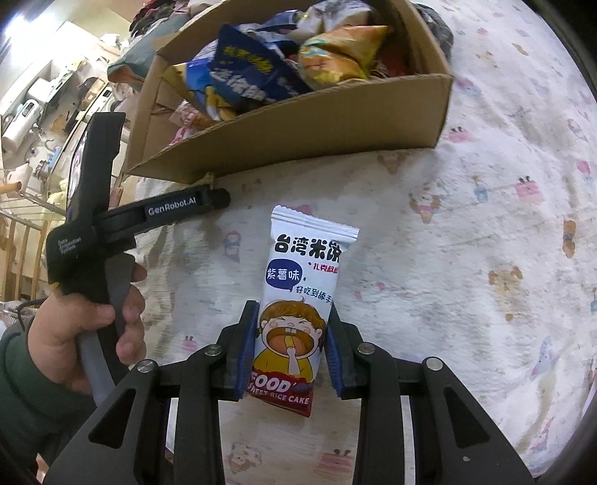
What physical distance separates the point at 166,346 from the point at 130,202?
194.5 cm

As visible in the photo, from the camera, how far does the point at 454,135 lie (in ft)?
0.430

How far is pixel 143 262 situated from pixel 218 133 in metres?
0.225

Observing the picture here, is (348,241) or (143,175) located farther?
(143,175)

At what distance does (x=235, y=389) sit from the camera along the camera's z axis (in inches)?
2.47

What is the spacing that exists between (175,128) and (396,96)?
26.4 centimetres

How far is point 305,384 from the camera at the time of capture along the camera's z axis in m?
0.090

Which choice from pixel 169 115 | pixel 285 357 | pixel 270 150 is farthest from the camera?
pixel 169 115

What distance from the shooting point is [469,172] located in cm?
11.5

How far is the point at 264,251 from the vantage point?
18.2 cm

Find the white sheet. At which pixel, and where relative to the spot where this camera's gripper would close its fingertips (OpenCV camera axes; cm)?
(485, 243), offset (11.8, -4.0, -2.7)

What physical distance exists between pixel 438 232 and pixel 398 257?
0.031m

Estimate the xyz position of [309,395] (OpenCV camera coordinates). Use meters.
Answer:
(0.009, 0.067, 0.089)

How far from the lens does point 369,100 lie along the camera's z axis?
0.095 meters

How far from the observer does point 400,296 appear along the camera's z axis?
0.411 feet

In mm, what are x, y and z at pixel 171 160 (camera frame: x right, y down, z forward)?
(-101, -76, 170)

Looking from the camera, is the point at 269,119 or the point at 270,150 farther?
the point at 270,150

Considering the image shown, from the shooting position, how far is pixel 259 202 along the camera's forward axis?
0.198 meters
